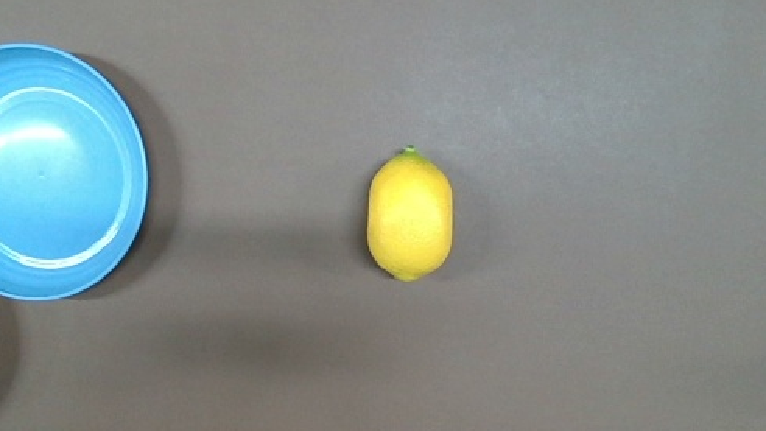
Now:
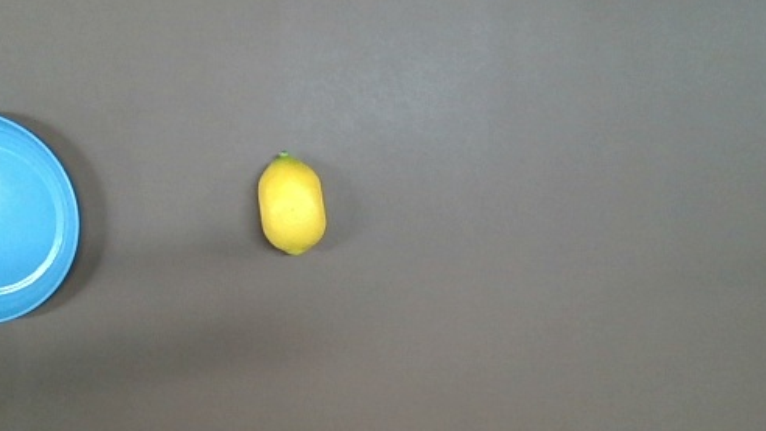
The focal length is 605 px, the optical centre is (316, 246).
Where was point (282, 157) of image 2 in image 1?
[407, 153]
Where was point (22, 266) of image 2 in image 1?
[77, 239]
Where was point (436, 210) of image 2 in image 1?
[598, 252]
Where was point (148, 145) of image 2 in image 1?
[244, 116]
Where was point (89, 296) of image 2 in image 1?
[148, 286]
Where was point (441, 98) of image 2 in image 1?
[632, 105]
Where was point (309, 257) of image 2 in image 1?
[420, 285]
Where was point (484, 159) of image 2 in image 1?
[678, 194]
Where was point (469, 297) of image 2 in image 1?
[623, 373]
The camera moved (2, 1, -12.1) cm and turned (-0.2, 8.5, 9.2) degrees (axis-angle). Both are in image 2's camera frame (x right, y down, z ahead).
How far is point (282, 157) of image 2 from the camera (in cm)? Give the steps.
Match in image 1: (407, 153)
Lens distortion: small
With the camera's turn undone = (407, 153) rotated by (0.2, -8.5, -9.2) degrees = (301, 146)
Parallax in x = 301 − 282 = 19 px
Pixels from centre = 301 − 316 = -15 px
Depth = (focal length × move right − pixels from centre × move ahead) ÷ parallax = (605 × 2 − (-15) × (-12.1)) ÷ 19 = (1210 − 181.5) ÷ 19 = 1028.5 ÷ 19 = 54.1 cm
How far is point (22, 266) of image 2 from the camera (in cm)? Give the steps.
Match in image 1: (77, 239)
Lens distortion: small
With the camera's turn undone = (77, 239) rotated by (0.2, -8.5, -9.2) degrees = (-32, 285)
Parallax in x = -32 − 22 = -54 px
Pixels from centre = -32 − 316 = -348 px
Depth = (focal length × move right − pixels from centre × move ahead) ÷ parallax = (605 × 2 − (-348) × (-12.1)) ÷ (-54) = (1210 − 4210.8) ÷ (-54) = -3000.8 ÷ (-54) = 55.6 cm
